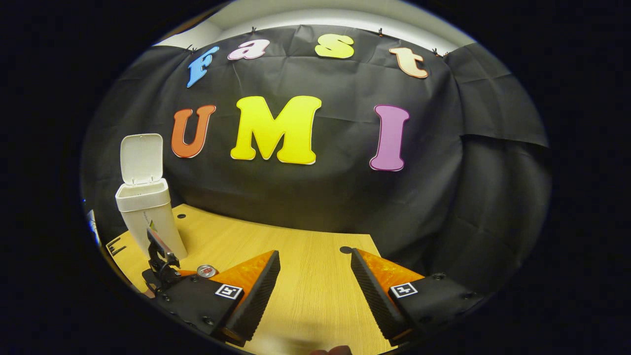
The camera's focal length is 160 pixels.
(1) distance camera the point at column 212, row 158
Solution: about 60.2 cm
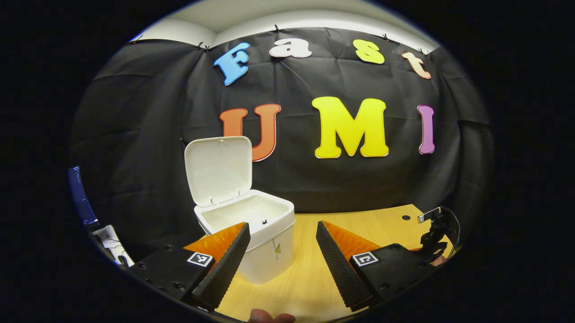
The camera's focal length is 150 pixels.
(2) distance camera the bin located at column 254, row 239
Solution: about 22.3 cm
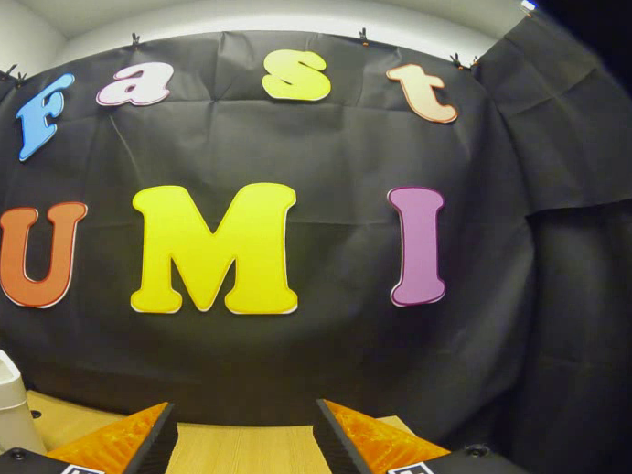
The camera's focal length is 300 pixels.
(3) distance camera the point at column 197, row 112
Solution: about 65.0 cm
